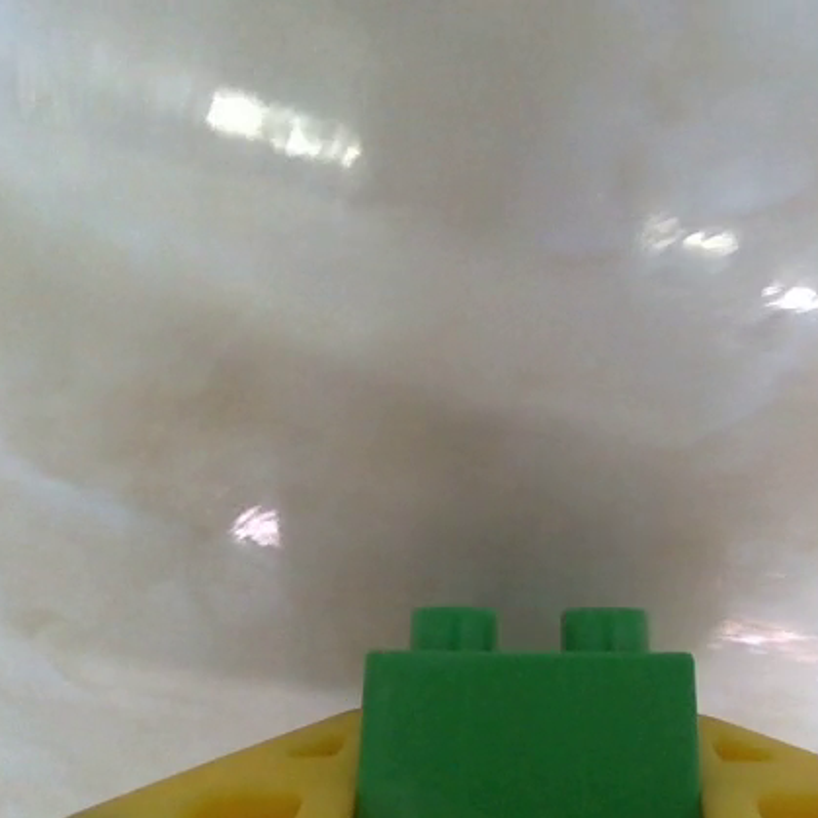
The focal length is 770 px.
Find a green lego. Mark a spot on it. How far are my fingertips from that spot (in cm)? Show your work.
Where the fingertips would meet: at (528, 753), depth ≈ 9.4 cm
Green lego: at (528, 779), depth ≈ 7.4 cm
Forward = object depth - fingertip depth = 7.4 - 9.4 = -2.0 cm
Right of the fingertips ≈ 0.0 cm
Down from the fingertips ≈ -0.5 cm
Total distance = √(forward² + right² + down²) = √((-2.0)² + 0.0² + (-0.5)²) = 2.1 cm
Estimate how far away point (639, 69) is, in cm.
7.6
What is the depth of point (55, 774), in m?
0.108
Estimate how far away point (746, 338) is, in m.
0.087
